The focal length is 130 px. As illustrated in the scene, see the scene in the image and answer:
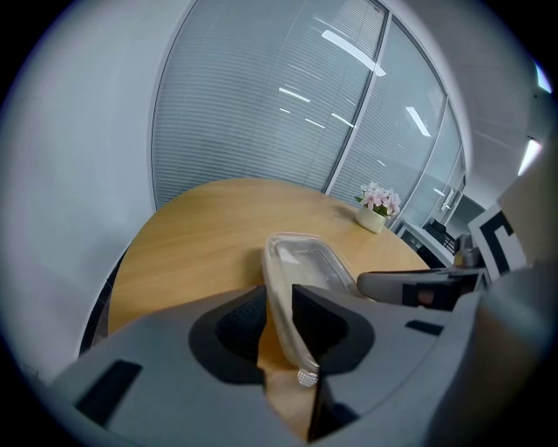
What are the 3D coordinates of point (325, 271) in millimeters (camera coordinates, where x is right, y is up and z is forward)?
(64, -66, 174)

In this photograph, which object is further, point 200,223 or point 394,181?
point 394,181

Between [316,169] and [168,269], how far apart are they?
831 millimetres

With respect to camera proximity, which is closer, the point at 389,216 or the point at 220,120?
the point at 389,216

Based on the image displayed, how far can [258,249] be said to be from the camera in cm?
21.3

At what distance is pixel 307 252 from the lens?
0.190 metres

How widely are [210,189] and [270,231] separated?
235 mm

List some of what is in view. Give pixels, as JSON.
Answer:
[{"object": "glass wall", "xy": [261, 114]}]

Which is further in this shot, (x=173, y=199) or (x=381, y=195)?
(x=381, y=195)

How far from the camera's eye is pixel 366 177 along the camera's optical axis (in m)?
0.861

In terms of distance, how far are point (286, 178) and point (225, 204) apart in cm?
53.4

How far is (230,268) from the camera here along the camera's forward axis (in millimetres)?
165

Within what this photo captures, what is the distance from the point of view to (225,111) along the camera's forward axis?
18.87 inches

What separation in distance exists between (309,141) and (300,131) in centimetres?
7.7

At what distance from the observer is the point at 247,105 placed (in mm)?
485

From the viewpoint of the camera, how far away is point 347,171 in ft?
2.637

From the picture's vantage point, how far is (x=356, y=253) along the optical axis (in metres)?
0.299

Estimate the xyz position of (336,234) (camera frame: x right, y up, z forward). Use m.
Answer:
(0.161, -0.029, 0.353)
